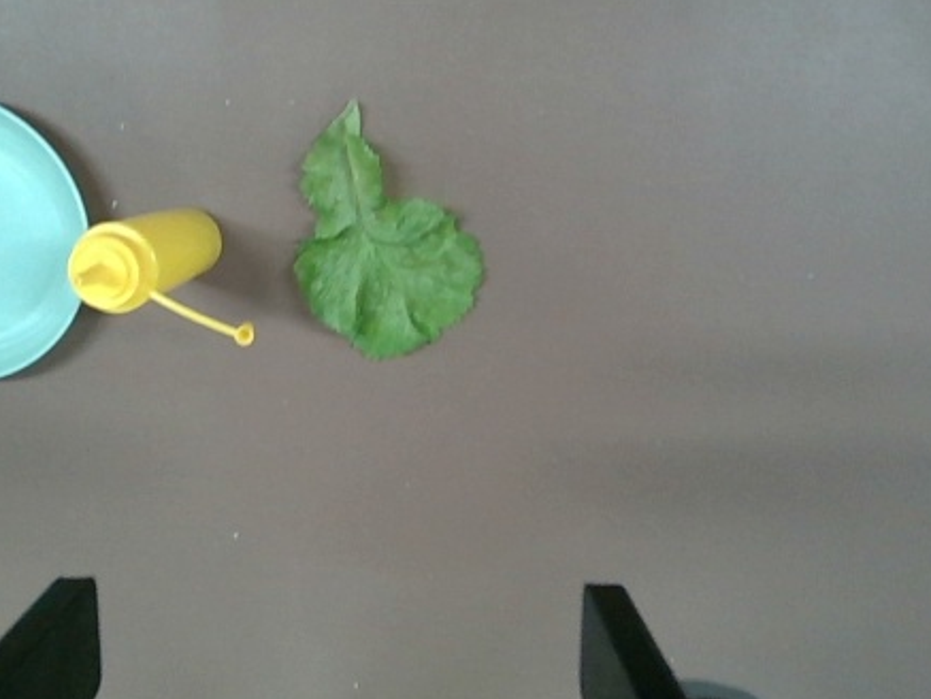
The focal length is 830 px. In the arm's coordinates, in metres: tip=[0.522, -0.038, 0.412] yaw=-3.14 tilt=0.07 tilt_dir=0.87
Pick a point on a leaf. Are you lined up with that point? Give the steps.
Leaf: pixel (388, 271)
Where the gripper would land: (406, 290)
Error right in the image ~ -0.012 m
Error up in the image ~ 0.013 m
Image right, in the arm's axes = (cos(yaw), sin(yaw)) = (cos(-3.14), sin(-3.14)) = (-1.000, -0.002)
Image up, in the arm's axes = (-sin(yaw), cos(yaw)) = (0.002, -1.000)
Move = error right * image right + error up * image up = -0.012 * (-1.000, -0.002) + 0.013 * (0.002, -1.000) = (0.012, -0.013) m
Goal = tip + move = (0.522, -0.038) + (0.012, -0.013) = (0.534, -0.051) m
Length of the move = sqrt(0.012**2 + (-0.013)**2) = 0.018 m
Lined up (within 0.02 m)? 0.018 < 0.02, so yes
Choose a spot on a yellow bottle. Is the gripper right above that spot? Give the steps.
Yellow bottle: pixel (128, 261)
Where the gripper would land: (406, 290)
Error right in the image ~ -0.138 m
Error up in the image ~ 0.038 m
Image right, in the arm's axes = (cos(yaw), sin(yaw)) = (cos(-3.14), sin(-3.14)) = (-1.000, -0.002)
Image up, in the arm's axes = (-sin(yaw), cos(yaw)) = (0.002, -1.000)
Move = error right * image right + error up * image up = -0.138 * (-1.000, -0.002) + 0.038 * (0.002, -1.000) = (0.138, -0.038) m
Goal = tip + move = (0.522, -0.038) + (0.138, -0.038) = (0.660, -0.076) m
Length of the move = sqrt(0.138**2 + (-0.038)**2) = 0.143 m
Lined up (within 0.02 m)? 0.143 >= 0.02, so no
